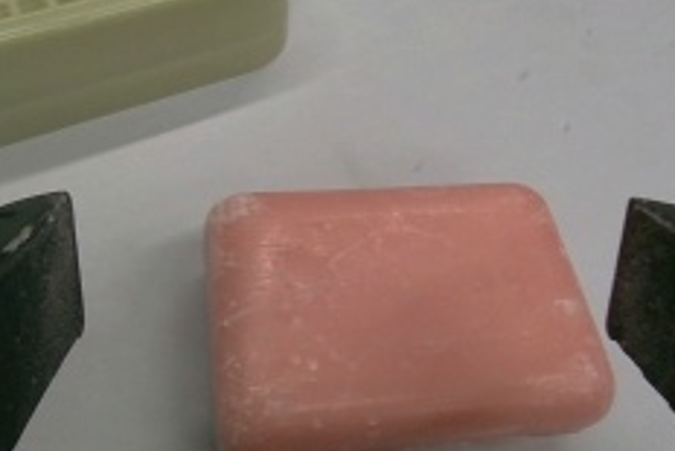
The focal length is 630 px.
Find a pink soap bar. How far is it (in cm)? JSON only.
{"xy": [408, 336], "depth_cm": 11.7}
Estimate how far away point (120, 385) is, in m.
0.136
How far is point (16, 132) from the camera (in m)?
0.162
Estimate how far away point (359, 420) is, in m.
0.109
